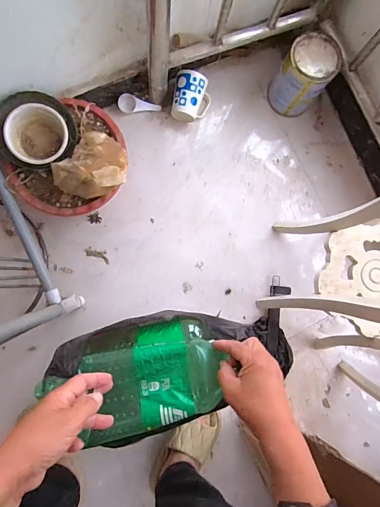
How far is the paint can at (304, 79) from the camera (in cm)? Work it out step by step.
Edge pixels: (326, 35), (281, 115)
Physical span ≈ 24.1 cm
Span in pixels = √((326 - 281)² + (115 - 35)²) = 92 px
Focal length ≈ 350 px
Depth = focal length × physical span / span in pixels = 350 × 24.1 / 92 = 91.7 cm
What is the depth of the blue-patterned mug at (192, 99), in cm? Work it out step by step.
Edge pixels: (190, 69), (190, 122)
Physical span ≈ 14.1 cm
Span in pixels = 122 - 69 = 53 px
Depth = focal length × physical span / span in pixels = 350 × 14.1 / 53 = 93.1 cm
